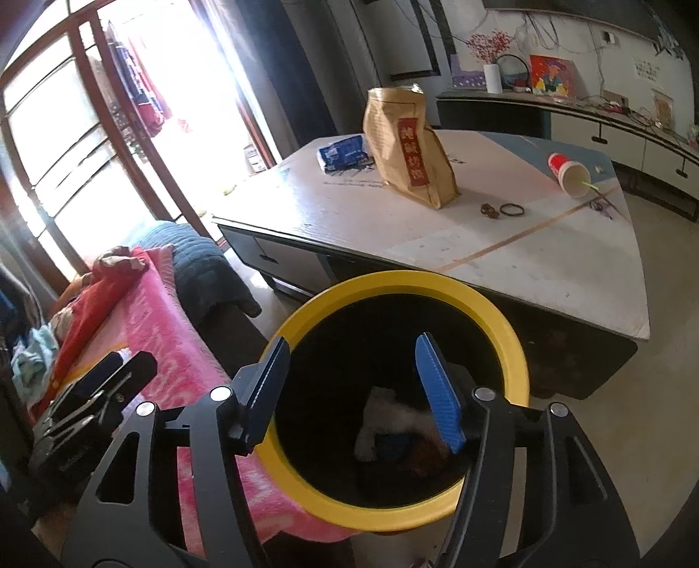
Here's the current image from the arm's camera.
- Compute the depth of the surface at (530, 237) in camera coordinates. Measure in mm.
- 386 millimeters
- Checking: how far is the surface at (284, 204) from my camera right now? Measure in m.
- 0.775 meters
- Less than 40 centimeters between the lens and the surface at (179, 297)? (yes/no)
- no
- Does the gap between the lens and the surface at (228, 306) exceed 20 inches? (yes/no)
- yes
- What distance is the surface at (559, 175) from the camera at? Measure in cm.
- 41.3 centimeters
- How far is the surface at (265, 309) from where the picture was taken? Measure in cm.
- 114.7 centimeters
